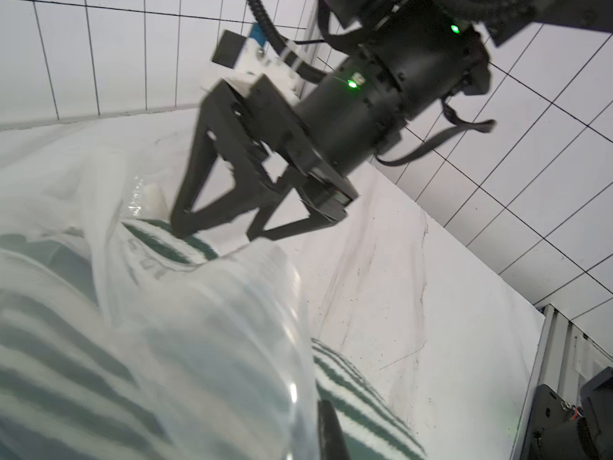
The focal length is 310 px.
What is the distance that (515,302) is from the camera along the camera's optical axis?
0.56 meters

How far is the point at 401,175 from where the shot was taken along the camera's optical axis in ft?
2.28

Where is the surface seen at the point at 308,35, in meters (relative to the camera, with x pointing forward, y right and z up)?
(0.710, 0.005, 0.409)

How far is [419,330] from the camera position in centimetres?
43.7

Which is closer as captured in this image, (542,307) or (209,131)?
(209,131)

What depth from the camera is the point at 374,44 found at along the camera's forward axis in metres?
0.18

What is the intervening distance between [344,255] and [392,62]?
1.078ft

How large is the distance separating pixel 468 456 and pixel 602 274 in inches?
15.50

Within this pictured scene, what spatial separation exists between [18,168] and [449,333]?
0.60 m

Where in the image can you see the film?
[228, 343]

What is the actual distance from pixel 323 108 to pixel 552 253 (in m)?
0.58

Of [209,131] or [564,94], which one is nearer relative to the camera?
[209,131]

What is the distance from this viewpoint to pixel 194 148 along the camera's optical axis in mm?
179

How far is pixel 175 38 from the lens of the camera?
1.676ft

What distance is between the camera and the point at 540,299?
0.59 m

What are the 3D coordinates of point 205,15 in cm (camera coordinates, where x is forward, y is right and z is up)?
(52.4, -16.7, 33.3)

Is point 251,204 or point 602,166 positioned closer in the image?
point 251,204

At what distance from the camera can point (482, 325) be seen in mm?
490
